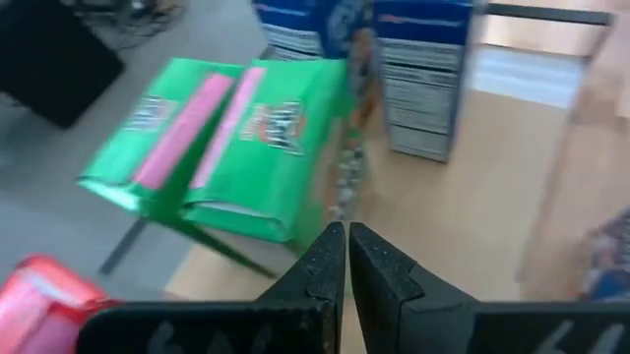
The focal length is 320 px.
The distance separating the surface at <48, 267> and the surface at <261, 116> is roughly 8.9 cm.
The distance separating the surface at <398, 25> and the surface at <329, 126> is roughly 5.8 cm.
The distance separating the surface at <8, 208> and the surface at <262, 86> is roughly 246.1 cm.
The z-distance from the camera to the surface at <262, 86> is 12.2 cm.
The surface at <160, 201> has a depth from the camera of 11.5 cm.
